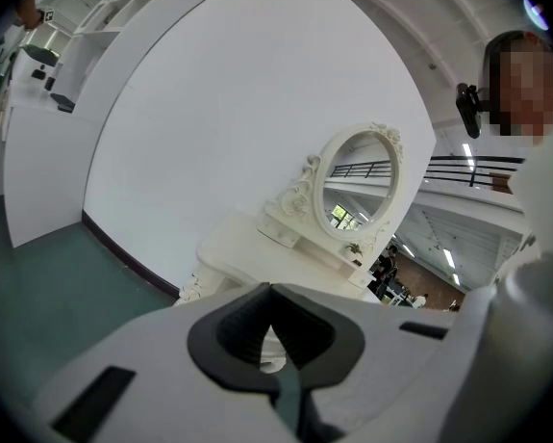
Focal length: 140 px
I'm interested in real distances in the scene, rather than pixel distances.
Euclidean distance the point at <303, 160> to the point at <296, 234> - 35.0 centimeters
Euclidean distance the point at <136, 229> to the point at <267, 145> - 87.5 centimeters
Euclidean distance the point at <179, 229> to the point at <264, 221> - 47.5 centimeters
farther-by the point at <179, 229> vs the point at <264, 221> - 10.2 centimeters
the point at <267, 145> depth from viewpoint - 60.8 centimeters
